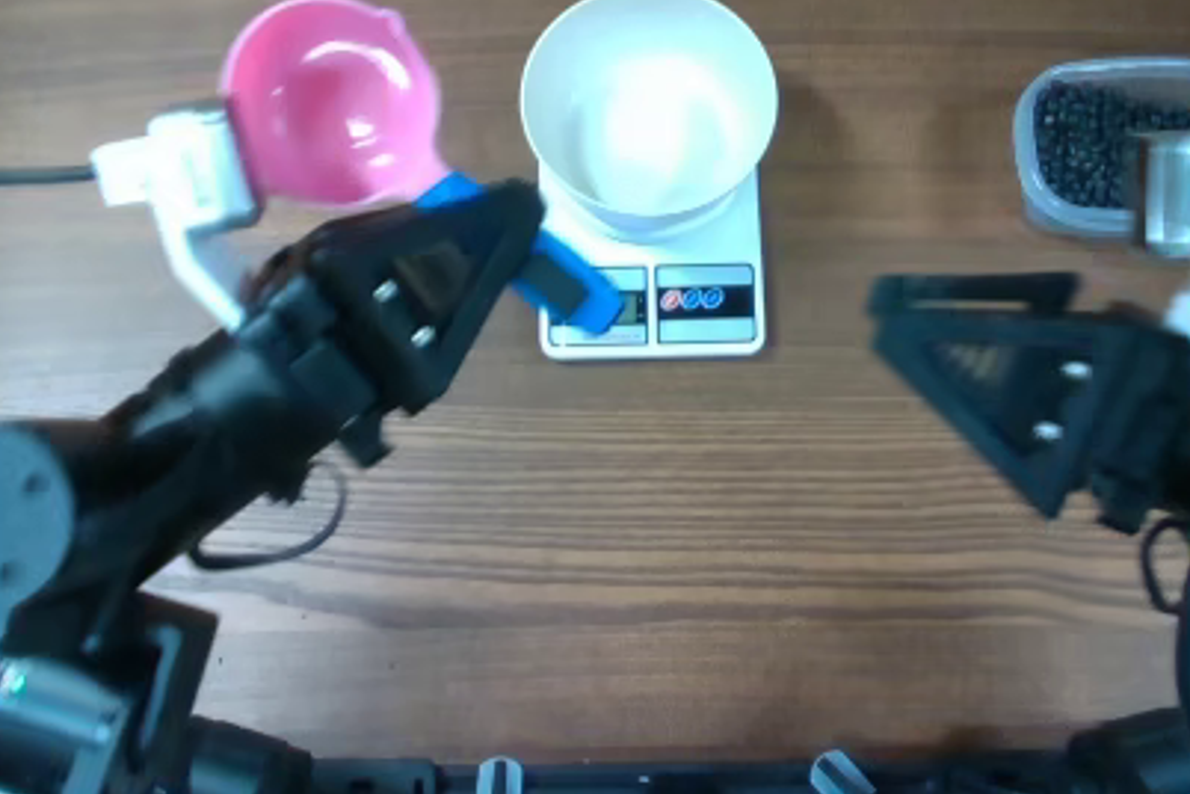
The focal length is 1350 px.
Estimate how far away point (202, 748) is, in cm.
69.6
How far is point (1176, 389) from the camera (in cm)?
42.5
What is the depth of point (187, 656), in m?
0.476
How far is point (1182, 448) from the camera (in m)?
0.449
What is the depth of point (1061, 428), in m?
0.426
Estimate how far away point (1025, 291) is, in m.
0.522
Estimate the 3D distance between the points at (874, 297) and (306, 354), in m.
0.223
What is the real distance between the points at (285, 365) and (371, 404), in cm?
4.4
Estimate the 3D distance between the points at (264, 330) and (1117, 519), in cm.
27.9
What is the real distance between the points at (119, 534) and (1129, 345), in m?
0.315
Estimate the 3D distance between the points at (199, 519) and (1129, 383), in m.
0.312
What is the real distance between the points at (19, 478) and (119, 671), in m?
0.102
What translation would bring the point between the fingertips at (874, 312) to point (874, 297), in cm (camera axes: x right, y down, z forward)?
0.8, -0.6, 4.3
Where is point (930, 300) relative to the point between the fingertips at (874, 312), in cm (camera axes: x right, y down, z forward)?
2.9, -0.5, 4.0
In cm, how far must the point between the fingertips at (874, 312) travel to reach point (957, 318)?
5.6
